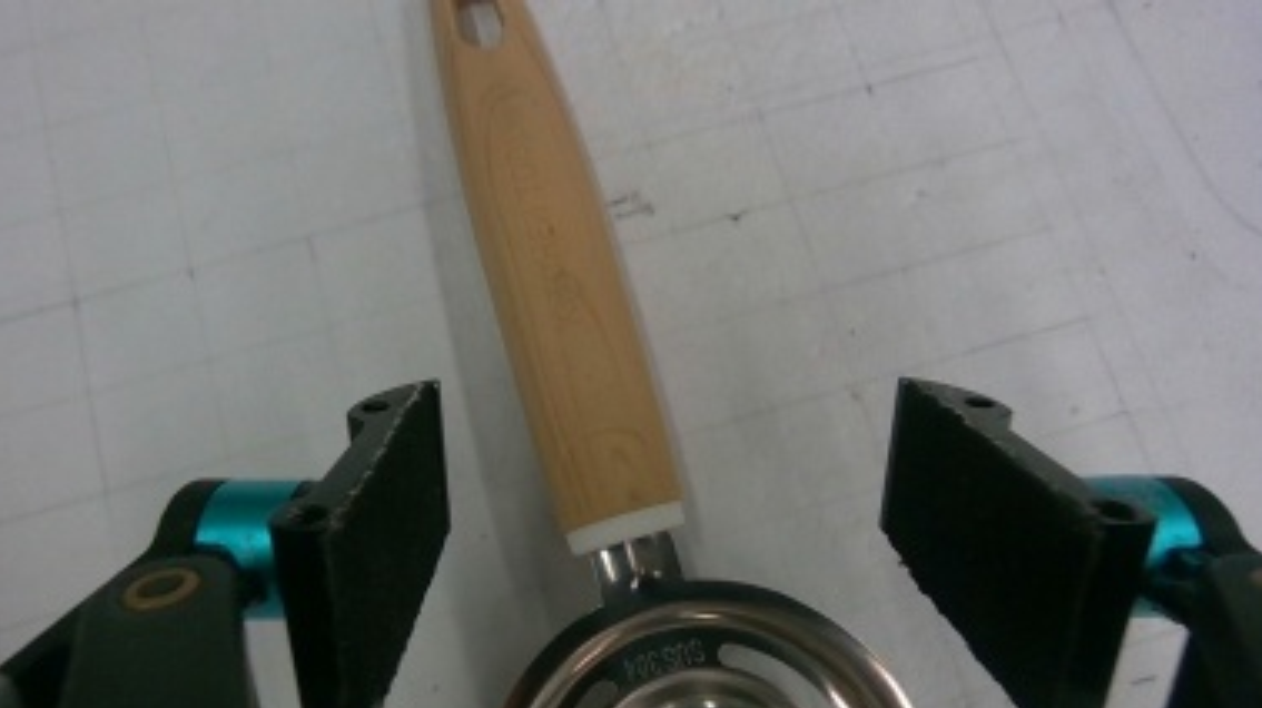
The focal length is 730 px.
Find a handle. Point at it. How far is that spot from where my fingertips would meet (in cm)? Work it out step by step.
Where the fingertips would meet: pixel (647, 442), depth ≈ 11.2 cm
Handle: pixel (529, 182), depth ≈ 12.7 cm
Forward = object depth − fingertip depth = 12.7 − 11.2 = 1.5 cm
Right of the fingertips ≈ -1.9 cm
Down from the fingertips ≈ -4.5 cm
Total distance = √(forward² + right² + down²) = √(1.5² + (-1.9)² + (-4.5)²) = 5.1 cm
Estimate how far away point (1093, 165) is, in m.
0.146
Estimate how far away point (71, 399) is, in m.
0.141
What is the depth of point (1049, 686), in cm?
7.1
